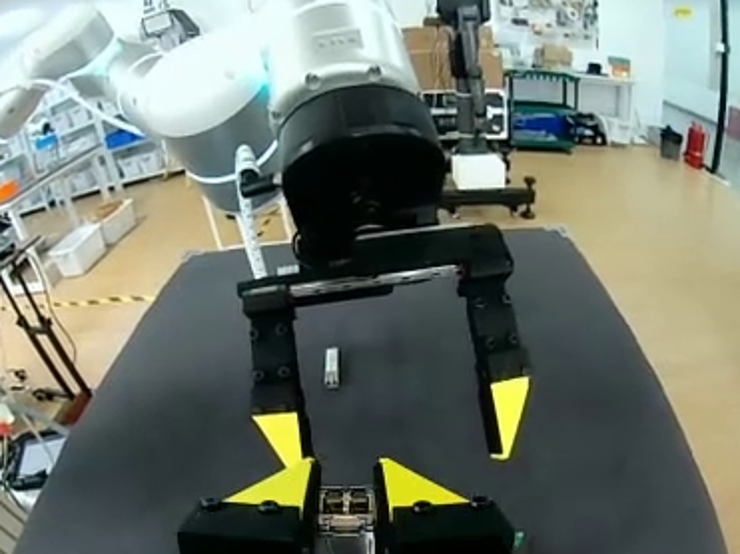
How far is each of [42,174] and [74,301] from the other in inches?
45.73

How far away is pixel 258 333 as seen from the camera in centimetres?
19.2

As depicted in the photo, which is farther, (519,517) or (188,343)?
(188,343)

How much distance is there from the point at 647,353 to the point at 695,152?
3.094 meters

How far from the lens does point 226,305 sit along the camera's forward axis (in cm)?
58.3

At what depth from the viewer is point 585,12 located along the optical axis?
306.4 cm

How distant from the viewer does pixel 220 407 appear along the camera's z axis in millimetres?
420

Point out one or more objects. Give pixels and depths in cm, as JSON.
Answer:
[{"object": "module", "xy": [346, 511], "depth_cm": 9.7}]

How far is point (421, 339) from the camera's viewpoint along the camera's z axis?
0.483m

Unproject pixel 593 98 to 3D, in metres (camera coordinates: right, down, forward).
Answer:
(2.225, -1.828, 3.525)

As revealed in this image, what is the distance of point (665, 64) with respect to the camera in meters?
3.249

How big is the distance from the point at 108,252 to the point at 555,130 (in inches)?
151.11

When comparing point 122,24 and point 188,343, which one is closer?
point 188,343

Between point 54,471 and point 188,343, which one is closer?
point 54,471

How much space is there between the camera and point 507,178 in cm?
264.4

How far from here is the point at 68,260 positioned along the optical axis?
2478 millimetres

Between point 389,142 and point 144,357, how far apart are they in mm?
482

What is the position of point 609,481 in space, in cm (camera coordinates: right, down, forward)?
(21.2, 17.4, 29.3)
